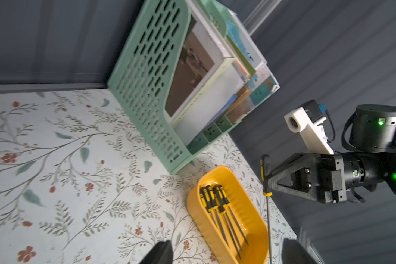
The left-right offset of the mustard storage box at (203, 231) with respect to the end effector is 4.6 centimeters left.
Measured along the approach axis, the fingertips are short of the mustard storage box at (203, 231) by 21.9 centimeters.
